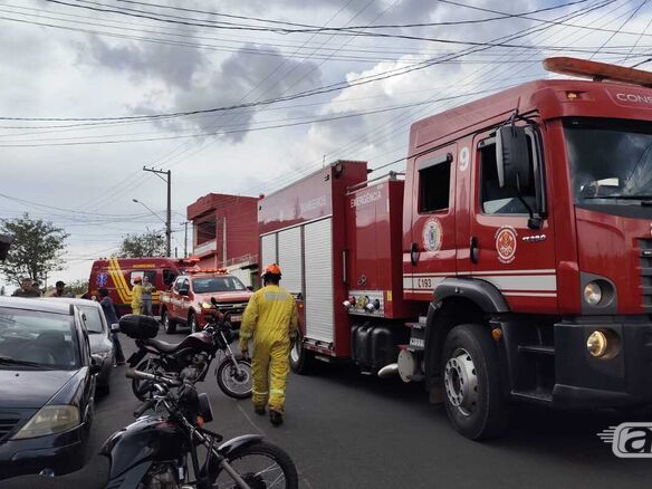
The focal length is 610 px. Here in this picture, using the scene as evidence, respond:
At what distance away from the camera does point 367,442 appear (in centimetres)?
596

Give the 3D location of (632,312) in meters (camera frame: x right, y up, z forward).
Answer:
(2.33, -0.51, 4.50)

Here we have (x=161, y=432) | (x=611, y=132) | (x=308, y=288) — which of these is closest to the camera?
(x=161, y=432)

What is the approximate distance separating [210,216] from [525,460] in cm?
4558

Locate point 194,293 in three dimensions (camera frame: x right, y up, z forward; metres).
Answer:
(-3.77, -1.40, 17.86)

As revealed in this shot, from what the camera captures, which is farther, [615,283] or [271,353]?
[271,353]

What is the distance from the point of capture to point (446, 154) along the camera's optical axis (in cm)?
634

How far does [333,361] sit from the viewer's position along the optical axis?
366 inches

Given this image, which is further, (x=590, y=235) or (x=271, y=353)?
(x=271, y=353)

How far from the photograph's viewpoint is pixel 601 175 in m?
4.86

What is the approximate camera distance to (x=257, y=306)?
23.8ft

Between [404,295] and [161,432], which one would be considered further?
[404,295]

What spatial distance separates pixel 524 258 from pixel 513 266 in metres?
0.16

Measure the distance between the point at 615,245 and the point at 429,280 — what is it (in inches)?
88.9

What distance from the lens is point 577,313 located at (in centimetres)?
460

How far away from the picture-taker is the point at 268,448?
12.7ft

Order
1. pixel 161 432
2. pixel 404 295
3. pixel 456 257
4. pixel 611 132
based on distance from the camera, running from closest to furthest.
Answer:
pixel 161 432 < pixel 611 132 < pixel 456 257 < pixel 404 295

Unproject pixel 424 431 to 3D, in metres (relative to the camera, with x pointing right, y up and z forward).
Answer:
(1.02, -1.92, 6.22)

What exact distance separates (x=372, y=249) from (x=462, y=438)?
9.08 ft

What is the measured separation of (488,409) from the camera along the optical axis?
5.30m

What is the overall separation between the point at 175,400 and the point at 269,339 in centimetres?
357

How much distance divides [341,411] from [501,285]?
118 inches

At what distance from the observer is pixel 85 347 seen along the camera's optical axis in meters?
5.83
